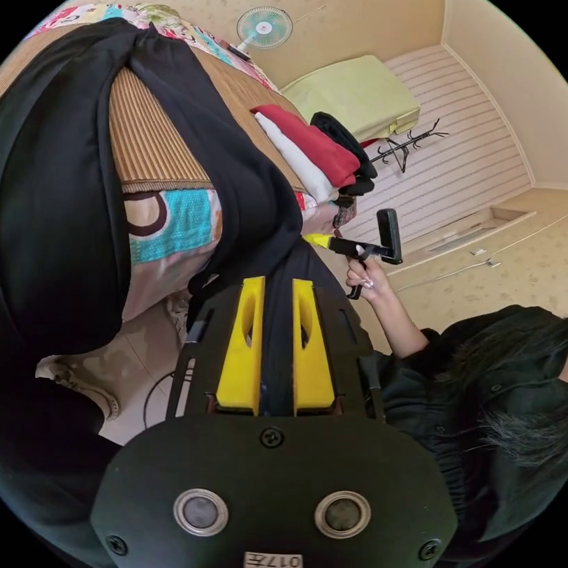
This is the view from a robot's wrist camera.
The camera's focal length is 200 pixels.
Is the spot at (133,149) more in the foreground than the spot at (142,354)? Reply YES or NO.
YES

Estimate the camera's range to the spot at (144,138). Report lengths in inches. Say it as you would aloud.
Seven inches

I want to know how far the spot at (436,267) is from the camera. Report lengths in inches. Say it as you would aloud.
Forty-six inches

What distance is the spot at (433,312) from the camera at (inches)? Say it as you would aloud.
Thirty-three inches

Which has the lower depth value, the spot at (442,219) or the spot at (149,381)?
The spot at (149,381)

